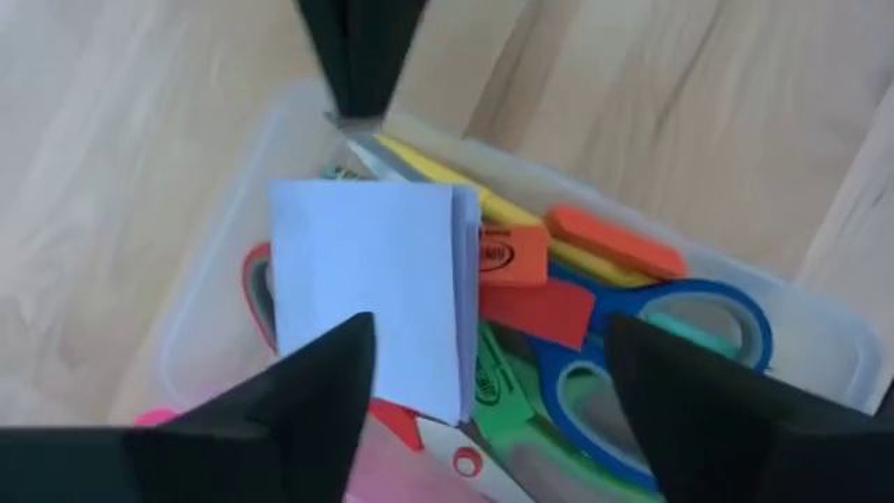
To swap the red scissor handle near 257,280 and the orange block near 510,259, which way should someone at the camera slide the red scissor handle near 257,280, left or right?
Right
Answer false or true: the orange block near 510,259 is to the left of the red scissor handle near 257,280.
False
